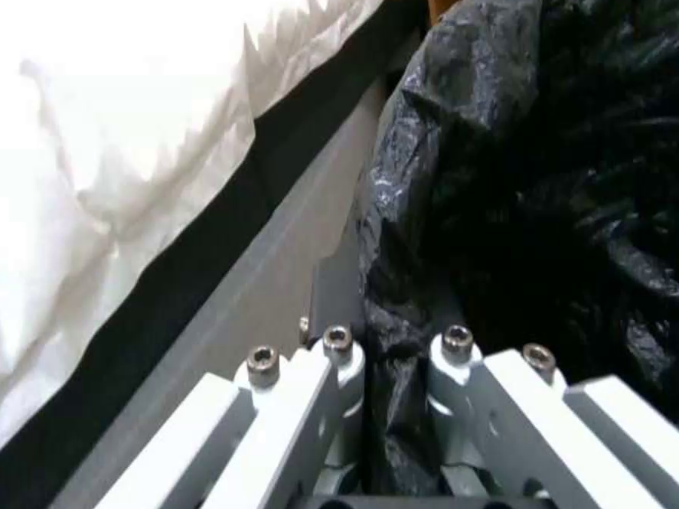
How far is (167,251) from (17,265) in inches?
6.01

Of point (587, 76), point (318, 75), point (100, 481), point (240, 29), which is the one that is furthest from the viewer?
point (318, 75)

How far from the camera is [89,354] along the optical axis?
37.7 centimetres

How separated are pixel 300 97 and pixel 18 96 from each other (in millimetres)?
417

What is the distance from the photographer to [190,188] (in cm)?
42.9

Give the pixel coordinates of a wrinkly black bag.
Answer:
(523, 191)

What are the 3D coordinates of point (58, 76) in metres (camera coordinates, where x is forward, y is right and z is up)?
(0.313, -0.239, 0.114)

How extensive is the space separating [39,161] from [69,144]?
0.082 ft

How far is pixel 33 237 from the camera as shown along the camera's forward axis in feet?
0.995

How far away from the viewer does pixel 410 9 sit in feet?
3.546

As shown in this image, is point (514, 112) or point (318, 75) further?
point (318, 75)

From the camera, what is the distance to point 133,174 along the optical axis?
0.365m

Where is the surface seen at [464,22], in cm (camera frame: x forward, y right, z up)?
(11.7, 4.0, 5.5)

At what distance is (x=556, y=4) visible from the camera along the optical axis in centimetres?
13.6

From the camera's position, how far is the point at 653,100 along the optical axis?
149mm

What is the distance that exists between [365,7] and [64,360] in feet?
2.337

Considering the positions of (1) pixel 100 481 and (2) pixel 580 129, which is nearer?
(2) pixel 580 129

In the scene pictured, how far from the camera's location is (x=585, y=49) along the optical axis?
143 mm
